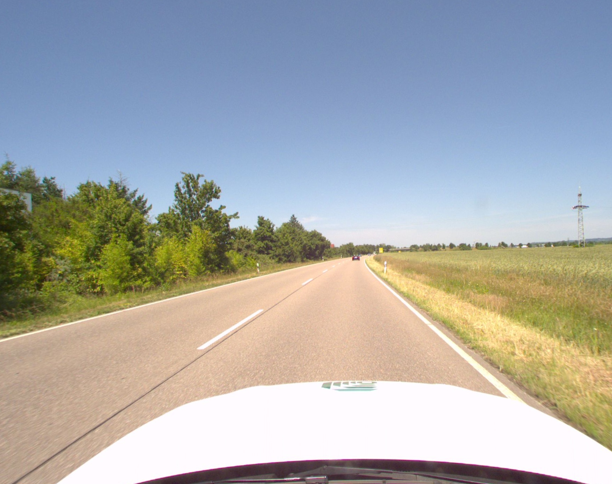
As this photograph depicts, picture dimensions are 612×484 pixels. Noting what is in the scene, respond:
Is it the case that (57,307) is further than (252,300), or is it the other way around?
(57,307)

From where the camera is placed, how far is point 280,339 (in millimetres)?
6189

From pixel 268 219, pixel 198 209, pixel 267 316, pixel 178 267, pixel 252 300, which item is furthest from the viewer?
pixel 268 219

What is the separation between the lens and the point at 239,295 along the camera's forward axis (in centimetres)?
1307

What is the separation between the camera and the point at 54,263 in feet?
58.0

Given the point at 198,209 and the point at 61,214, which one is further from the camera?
the point at 198,209

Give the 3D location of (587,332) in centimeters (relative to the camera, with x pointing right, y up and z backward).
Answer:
(492, -156, -536)

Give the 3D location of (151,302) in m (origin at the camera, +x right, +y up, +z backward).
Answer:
(-5.03, -2.00, -11.88)

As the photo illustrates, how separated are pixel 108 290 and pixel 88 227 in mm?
3984

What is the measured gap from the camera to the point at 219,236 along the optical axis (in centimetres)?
2778

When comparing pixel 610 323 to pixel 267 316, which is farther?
pixel 267 316

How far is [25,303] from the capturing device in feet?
41.2

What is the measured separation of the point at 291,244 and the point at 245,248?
886 inches

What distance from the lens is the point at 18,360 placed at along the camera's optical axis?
221 inches

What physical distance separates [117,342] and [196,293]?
8.06 m

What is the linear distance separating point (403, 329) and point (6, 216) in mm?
17491

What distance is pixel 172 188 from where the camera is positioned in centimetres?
2719

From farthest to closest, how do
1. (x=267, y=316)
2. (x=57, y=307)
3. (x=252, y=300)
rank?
(x=57, y=307) > (x=252, y=300) > (x=267, y=316)

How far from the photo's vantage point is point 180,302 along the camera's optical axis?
11.7m

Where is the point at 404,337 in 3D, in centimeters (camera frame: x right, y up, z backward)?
(176, -168, -585)

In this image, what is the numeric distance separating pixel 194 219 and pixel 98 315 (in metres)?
19.9

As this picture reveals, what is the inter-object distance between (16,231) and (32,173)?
28537 millimetres

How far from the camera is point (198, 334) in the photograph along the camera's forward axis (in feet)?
22.4
